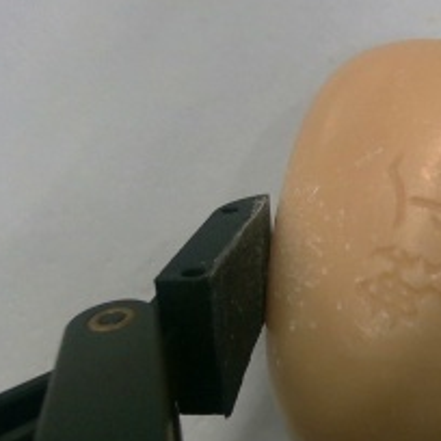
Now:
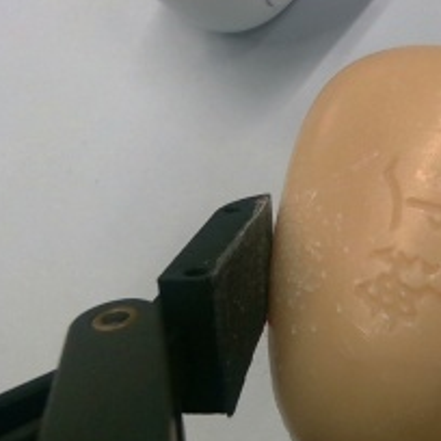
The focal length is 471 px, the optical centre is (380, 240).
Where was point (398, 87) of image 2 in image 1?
moved
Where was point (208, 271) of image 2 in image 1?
on the gripper
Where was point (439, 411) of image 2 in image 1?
moved
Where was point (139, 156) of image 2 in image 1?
out of view
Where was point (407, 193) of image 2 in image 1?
moved
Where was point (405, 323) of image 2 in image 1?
moved
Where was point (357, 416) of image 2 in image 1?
moved
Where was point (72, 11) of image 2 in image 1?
out of view
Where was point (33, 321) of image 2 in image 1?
out of view
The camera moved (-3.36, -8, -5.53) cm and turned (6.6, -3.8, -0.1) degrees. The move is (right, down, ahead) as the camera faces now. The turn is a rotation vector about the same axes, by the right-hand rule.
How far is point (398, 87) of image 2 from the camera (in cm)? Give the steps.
Match in image 1: it moved, so can't triangulate
Depth ≈ 8.8 cm
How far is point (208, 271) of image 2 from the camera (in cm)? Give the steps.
Match in image 1: it moves with the camera, so can't triangulate
Depth ≈ 7.3 cm
